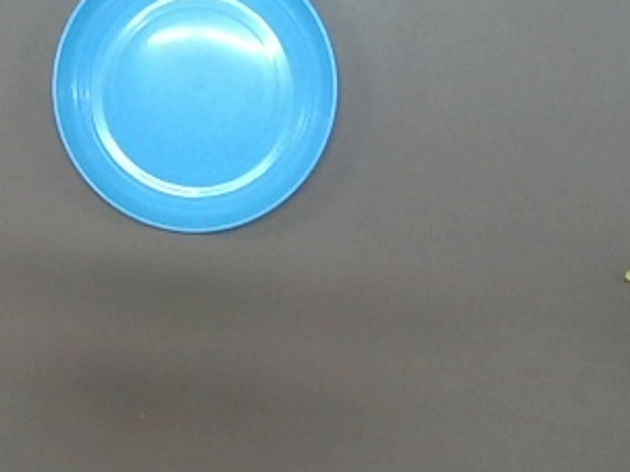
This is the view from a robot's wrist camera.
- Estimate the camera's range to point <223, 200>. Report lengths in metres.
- The camera is 0.575 m from point <223, 200>.
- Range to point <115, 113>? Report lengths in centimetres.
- It's roughly 55.8 cm from the lens.
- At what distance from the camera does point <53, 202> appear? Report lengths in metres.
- The depth is 0.573 m.
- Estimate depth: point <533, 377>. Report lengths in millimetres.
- Close to 636 mm.
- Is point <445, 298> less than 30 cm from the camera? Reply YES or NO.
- NO
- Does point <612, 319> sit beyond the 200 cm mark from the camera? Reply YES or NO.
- NO
